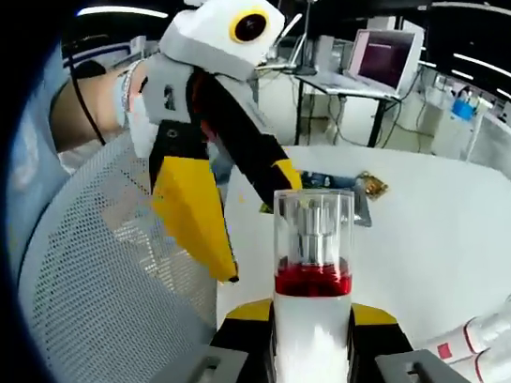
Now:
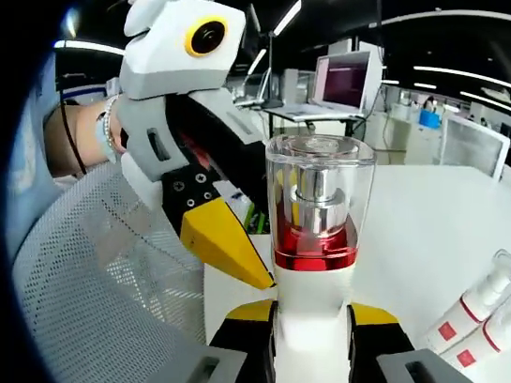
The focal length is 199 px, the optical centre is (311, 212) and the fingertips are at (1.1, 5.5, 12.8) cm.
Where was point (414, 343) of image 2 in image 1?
[413, 344]
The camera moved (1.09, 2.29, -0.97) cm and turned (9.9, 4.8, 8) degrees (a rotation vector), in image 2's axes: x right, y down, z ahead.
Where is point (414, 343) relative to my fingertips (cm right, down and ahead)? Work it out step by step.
Match in image 1: (413, 344)
Lens distortion: too large to triangulate
Depth ~ 14.5 cm
Right of the camera ~ 10.2 cm
Down from the camera ~ 12.8 cm
Offset = (right, down, depth) - fingertips = (10.2, 12.8, 14.5) - (1.1, 5.5, 12.8) = (9.1, 7.3, 1.7) cm
If I closed now, would that point be between the fingertips? no
